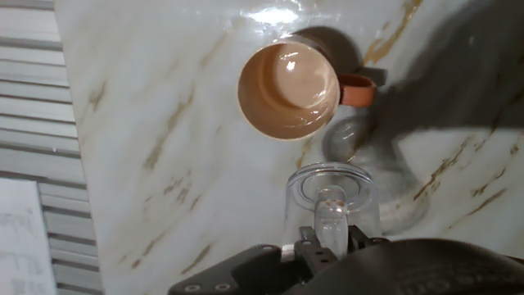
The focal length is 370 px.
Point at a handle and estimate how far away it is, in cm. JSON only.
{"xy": [357, 85], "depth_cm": 30.9}
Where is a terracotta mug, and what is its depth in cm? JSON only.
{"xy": [293, 90], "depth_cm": 38.7}
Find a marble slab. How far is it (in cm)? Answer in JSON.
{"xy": [188, 173], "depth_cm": 45.7}
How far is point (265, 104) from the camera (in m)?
0.36
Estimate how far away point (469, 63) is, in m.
0.36
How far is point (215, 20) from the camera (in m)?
0.39
